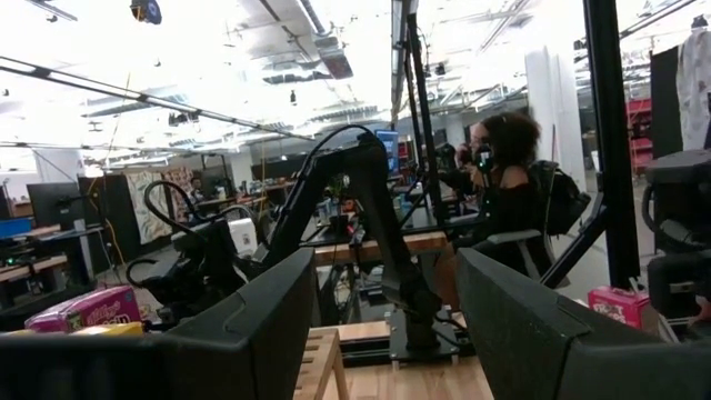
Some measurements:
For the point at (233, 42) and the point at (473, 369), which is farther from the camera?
the point at (233, 42)
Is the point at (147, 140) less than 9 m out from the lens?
yes
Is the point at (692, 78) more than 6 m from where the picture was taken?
no
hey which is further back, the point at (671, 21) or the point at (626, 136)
the point at (671, 21)
